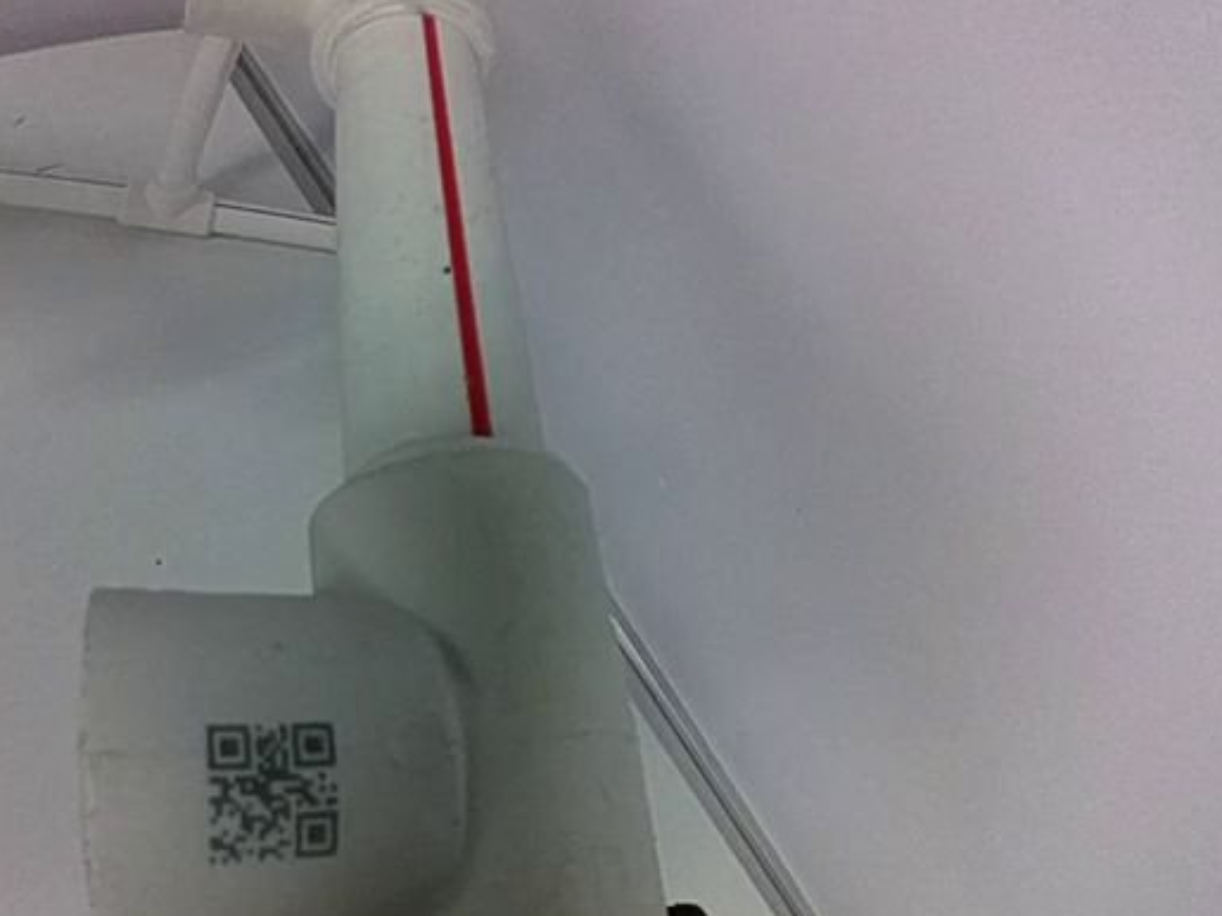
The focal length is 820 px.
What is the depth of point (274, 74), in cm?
65.3
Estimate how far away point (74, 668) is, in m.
0.394
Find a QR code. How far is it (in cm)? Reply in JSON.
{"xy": [274, 789], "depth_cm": 5.9}
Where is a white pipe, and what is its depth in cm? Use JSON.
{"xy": [411, 383], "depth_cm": 9.0}
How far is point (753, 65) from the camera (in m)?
0.385
